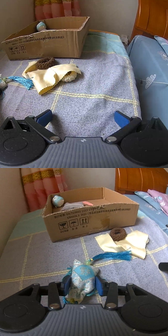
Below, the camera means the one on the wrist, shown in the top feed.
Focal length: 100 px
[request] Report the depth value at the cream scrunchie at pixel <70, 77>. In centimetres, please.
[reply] 18.9 centimetres
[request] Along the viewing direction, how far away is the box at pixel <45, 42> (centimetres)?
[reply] 20.8 centimetres
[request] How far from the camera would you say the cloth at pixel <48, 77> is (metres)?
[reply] 0.187 metres
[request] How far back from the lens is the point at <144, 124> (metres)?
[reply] 0.072 metres
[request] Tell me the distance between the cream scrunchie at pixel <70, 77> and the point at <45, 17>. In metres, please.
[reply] 0.699 metres
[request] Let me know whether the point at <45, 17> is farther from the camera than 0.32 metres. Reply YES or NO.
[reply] YES
